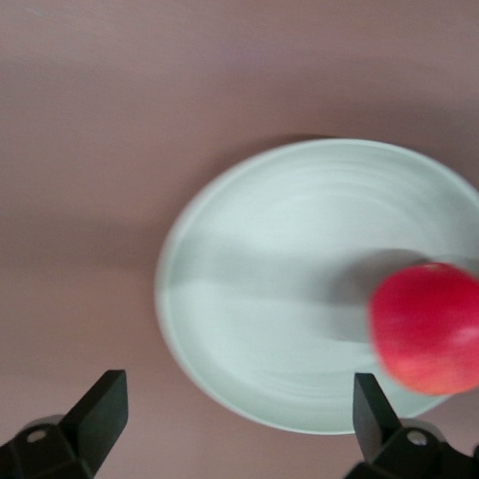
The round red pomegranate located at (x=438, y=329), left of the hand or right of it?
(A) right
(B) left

A

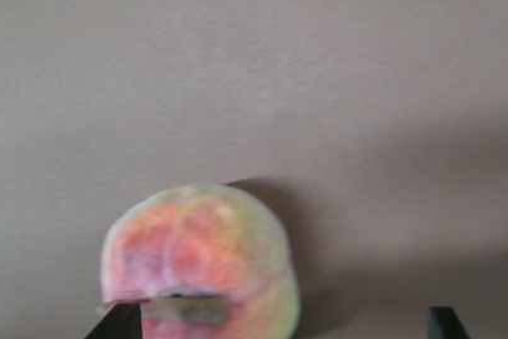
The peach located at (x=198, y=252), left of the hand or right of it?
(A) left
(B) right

A

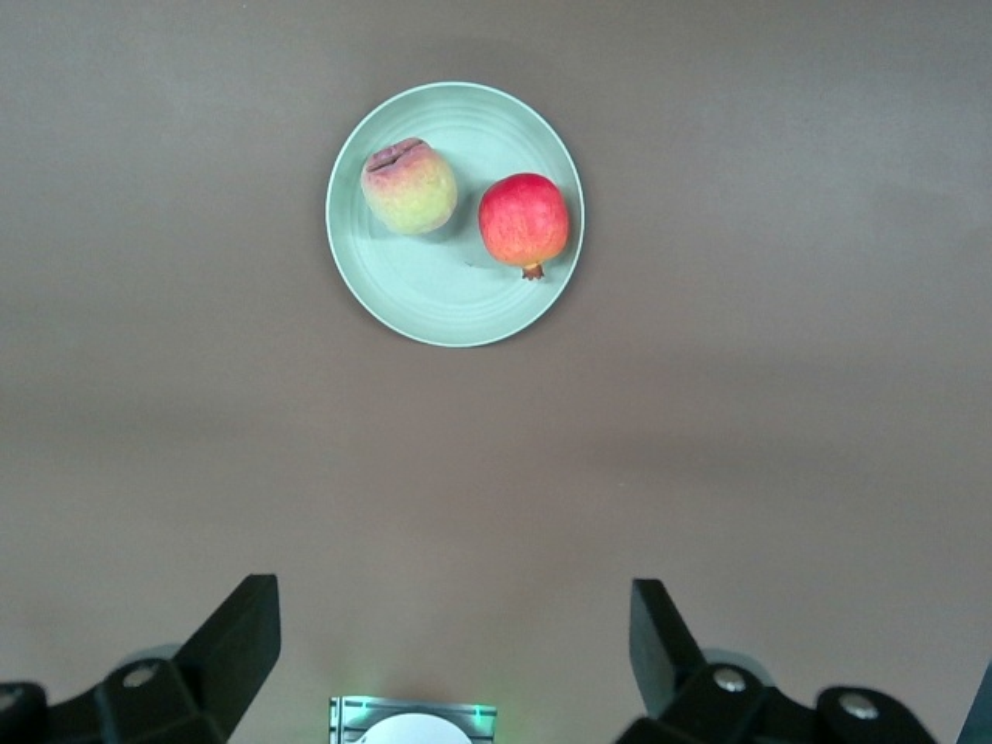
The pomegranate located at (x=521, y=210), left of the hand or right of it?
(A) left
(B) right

B

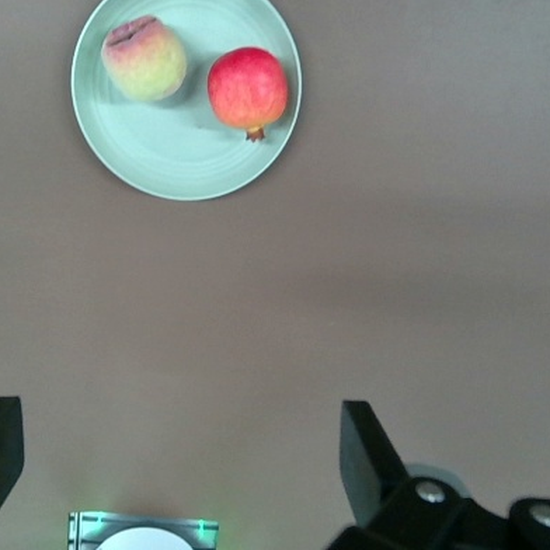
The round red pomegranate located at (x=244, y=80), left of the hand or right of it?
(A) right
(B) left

A

